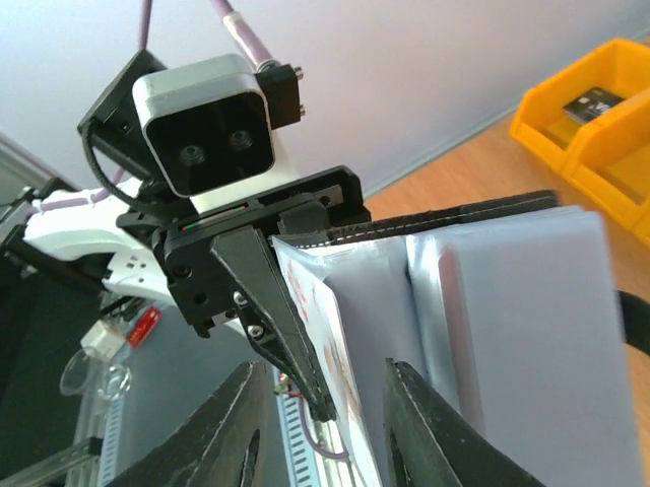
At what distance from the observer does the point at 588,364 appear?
97mm

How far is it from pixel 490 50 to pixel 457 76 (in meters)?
0.063

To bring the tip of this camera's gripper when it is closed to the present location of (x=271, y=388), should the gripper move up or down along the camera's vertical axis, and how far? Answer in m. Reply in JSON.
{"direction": "down", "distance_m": 0.192}

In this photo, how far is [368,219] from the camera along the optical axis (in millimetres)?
204

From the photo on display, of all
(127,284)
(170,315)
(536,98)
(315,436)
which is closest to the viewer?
(127,284)

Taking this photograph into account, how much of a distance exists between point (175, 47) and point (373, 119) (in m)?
0.335

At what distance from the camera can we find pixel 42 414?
214.9cm

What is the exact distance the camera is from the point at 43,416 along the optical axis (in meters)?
2.133

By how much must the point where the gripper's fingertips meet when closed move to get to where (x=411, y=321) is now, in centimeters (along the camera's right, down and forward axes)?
(2.2, -1.4, 0.5)

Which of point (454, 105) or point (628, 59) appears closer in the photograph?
point (628, 59)

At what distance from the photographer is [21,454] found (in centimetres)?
204.6

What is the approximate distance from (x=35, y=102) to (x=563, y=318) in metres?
0.702

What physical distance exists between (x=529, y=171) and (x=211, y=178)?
571mm

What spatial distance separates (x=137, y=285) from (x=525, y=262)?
1.502ft

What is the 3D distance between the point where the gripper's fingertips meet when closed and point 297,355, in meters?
0.041

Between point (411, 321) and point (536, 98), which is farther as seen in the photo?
point (536, 98)

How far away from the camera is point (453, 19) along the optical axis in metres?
0.610

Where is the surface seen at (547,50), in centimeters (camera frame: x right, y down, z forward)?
(38.9, -32.8, 68.1)

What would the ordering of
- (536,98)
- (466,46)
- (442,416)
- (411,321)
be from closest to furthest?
(442,416)
(411,321)
(536,98)
(466,46)

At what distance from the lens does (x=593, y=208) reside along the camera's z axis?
519mm

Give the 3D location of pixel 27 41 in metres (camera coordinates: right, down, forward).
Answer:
(-0.383, -0.260, 0.514)

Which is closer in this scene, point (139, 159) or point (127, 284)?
point (139, 159)

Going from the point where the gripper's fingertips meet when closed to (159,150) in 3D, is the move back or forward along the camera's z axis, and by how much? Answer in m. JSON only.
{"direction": "forward", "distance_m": 0.043}

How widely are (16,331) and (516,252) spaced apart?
360.7 cm

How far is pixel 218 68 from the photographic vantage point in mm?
136

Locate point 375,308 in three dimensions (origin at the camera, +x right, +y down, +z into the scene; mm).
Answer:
(13, 17, 100)

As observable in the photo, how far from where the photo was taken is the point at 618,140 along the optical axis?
508 millimetres
